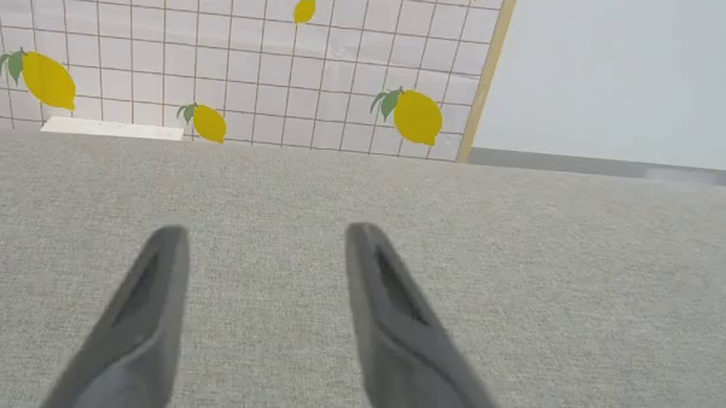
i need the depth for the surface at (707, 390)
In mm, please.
301
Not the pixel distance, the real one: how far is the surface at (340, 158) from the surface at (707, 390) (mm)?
248
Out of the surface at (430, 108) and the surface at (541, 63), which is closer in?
surface at (430, 108)
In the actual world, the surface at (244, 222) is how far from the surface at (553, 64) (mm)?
932
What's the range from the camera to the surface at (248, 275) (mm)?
298
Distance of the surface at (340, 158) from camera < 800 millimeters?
Yes
